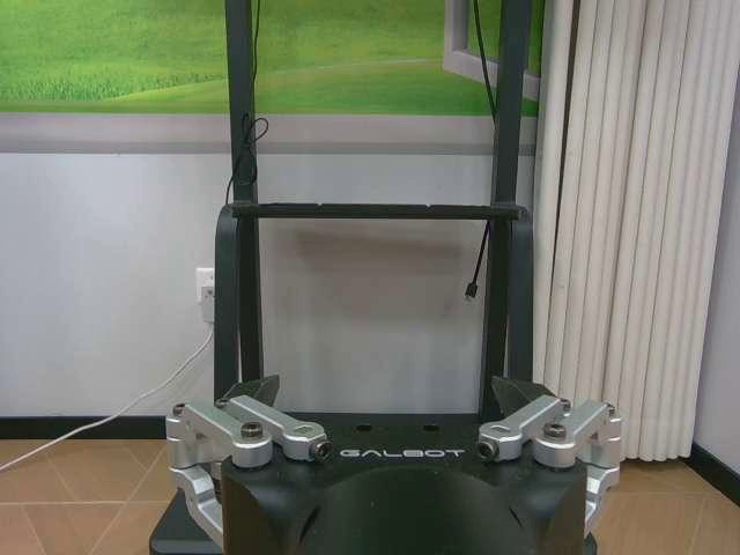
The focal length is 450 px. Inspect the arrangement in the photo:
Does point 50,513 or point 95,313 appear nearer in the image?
point 50,513

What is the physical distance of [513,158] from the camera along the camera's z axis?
87.6cm

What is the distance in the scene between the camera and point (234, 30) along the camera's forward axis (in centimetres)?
82.5

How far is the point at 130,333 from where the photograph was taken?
3.475ft

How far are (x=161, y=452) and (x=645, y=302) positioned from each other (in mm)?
1111

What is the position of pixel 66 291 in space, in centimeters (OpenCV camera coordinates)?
(-69.1, 2.4, 103.5)

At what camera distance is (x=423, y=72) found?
0.966 metres

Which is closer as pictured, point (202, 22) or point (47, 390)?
point (202, 22)

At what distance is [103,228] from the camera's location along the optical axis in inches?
39.71

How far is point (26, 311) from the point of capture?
104.1 cm

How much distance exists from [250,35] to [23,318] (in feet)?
2.710

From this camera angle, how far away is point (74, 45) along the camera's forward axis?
3.054ft

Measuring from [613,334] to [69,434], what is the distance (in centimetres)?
125.2

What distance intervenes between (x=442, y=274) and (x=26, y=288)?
0.962m

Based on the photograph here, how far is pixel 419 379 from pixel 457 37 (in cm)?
77.9

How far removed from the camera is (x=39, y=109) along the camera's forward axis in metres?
0.953

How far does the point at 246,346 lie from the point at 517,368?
538mm

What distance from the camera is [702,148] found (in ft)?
2.880

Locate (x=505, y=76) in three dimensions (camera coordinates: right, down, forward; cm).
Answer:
(26.7, -39.0, 85.7)

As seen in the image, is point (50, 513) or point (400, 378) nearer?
point (50, 513)

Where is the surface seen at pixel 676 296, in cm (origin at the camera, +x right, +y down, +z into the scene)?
(64.6, 3.2, 93.2)
